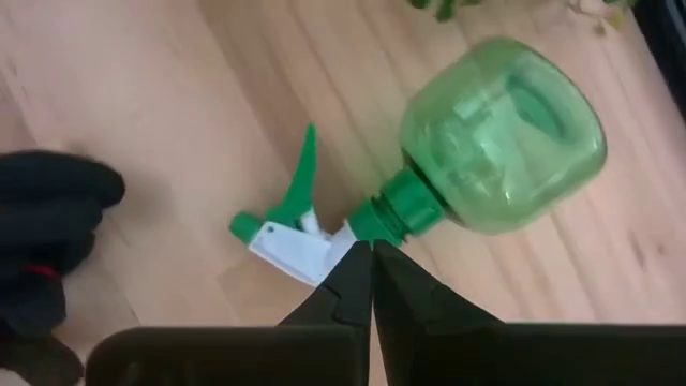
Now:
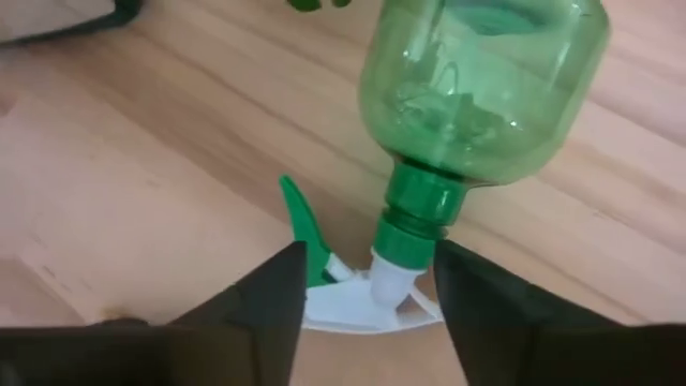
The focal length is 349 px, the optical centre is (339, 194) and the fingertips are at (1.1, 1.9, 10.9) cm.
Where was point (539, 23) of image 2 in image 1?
[562, 133]
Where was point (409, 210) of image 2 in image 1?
[394, 207]
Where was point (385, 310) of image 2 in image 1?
[326, 270]
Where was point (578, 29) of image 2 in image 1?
[578, 165]
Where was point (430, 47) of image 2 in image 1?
[482, 112]
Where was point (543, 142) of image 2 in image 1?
[509, 220]
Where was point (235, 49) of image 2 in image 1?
out of view
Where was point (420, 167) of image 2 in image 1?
[422, 179]
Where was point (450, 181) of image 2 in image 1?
[437, 203]
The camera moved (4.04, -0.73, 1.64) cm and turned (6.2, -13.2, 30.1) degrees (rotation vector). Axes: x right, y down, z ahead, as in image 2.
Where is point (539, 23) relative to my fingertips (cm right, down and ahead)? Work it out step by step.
In image 1: (562, 133)
Lens distortion: small
With the camera's turn undone = (562, 133) rotated by (-6.2, 13.2, -30.1) degrees = (617, 22)
Parallax in x = 617 - 539 = 78 px
Pixels from centre = 617 - 339 = 278 px
Depth = (focal length * move right - pixels from centre * move ahead) / parallax = (349 * 4.04 - 278 * 1.64) / 78 = (1409.96 - 455.92) / 78 = 954.04 / 78 = 12.2 cm
Right of the camera ~ 7.1 cm
Down from the camera ~ -6.1 cm
Offset = (right, down, depth) - fingertips = (7.1, -6.1, 12.2) - (1.1, 1.9, 10.9) = (6.0, -8.0, 1.3) cm
Between the fingers? no
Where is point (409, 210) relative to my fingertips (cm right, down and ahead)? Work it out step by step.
In image 1: (394, 207)
Lens distortion: small
With the camera's turn undone = (394, 207) rotated by (-6.2, 13.2, -30.1) degrees = (487, 192)
Parallax in x = 487 - 409 = 78 px
Pixels from centre = 487 - 339 = 148 px
Depth = (focal length * move right - pixels from centre * move ahead) / parallax = (349 * 4.04 - 148 * 1.64) / 78 = (1409.96 - 242.72) / 78 = 1167.24 / 78 = 15.0 cm
Right of the camera = (x - centre x) * depth / focal length = (409 - 339) * 15.0 / 349 = 3.0 cm
Down from the camera = (y - centre y) * depth / focal length = (210 - 194) * 15.0 / 349 = 0.7 cm
Offset = (right, down, depth) - fingertips = (3.0, 0.7, 15.0) - (1.1, 1.9, 10.9) = (1.9, -1.2, 4.1) cm
Between the fingers? no
